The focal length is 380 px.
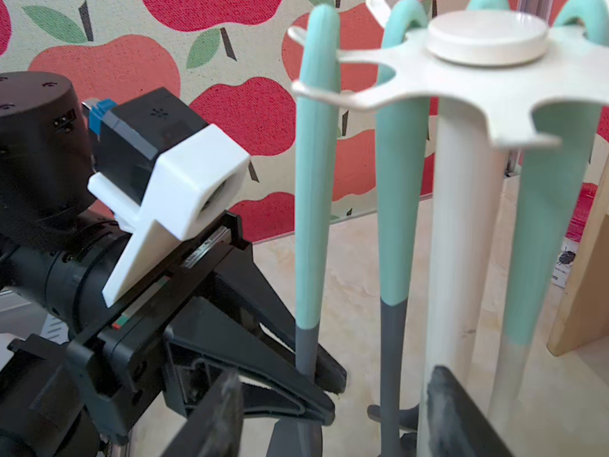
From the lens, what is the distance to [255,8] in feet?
1.69

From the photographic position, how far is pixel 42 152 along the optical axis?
162mm

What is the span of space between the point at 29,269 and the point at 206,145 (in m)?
0.12

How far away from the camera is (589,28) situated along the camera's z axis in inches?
3.32

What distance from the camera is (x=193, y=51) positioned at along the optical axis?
529mm

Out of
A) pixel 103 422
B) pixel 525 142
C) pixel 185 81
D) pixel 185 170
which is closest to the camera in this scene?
pixel 525 142

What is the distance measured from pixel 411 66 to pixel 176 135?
3.27 inches

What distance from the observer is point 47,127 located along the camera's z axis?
161mm

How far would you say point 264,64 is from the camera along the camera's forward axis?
0.56m

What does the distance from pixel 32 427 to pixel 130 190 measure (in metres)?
0.29

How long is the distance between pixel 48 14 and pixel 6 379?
1.284 feet

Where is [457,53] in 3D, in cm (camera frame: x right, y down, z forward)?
(3.4, -3.6, 7.8)

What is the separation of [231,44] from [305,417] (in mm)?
495

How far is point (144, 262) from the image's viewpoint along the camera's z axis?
0.568ft

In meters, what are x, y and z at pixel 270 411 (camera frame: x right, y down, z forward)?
(-0.014, 0.075, 0.184)

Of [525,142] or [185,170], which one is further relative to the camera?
[185,170]

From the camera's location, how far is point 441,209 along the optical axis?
10.3 cm

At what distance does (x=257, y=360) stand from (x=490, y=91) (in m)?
0.14

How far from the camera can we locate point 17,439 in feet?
1.08

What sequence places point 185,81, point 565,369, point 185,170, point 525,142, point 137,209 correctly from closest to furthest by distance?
point 525,142, point 185,170, point 137,209, point 565,369, point 185,81

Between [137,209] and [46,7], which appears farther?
[46,7]

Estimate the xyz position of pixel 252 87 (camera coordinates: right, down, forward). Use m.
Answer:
(-0.079, -0.207, 0.578)

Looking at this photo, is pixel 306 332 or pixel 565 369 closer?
pixel 306 332
